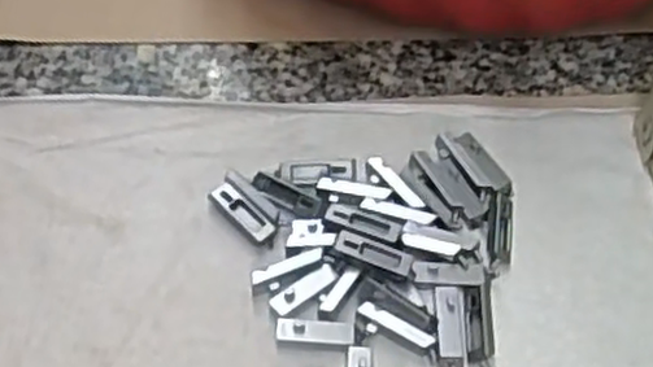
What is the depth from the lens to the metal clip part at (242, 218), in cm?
29.0
